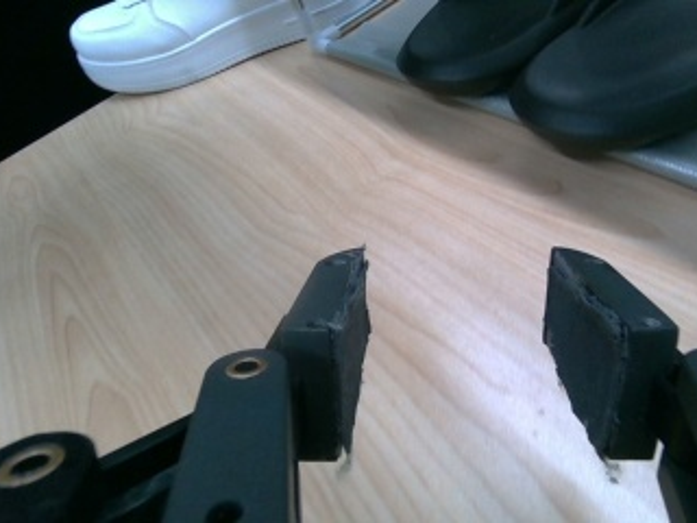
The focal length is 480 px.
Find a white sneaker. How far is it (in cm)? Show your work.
Position in the image: (153, 44)
Edge pixels: (75, 46), (277, 46)
Apparent size = 277 − 75 = 202 px
Physical size ≈ 17.5 cm
Depth = focal length × physical size ÷ apparent size = 480 × 17.5 ÷ 202 = 41.6 cm
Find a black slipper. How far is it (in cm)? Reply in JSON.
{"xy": [639, 73], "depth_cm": 21.0}
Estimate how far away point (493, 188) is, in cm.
24.1
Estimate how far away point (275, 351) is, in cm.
7.3
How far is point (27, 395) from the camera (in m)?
0.234
